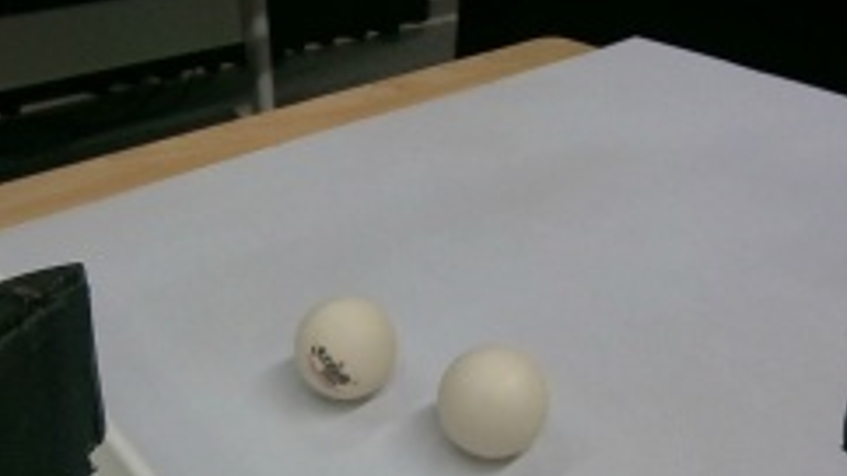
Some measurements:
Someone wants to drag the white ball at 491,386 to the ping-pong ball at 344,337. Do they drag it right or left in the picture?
Left.
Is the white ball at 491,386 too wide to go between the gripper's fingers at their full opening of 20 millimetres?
Yep.
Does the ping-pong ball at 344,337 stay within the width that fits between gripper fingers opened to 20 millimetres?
Nope.
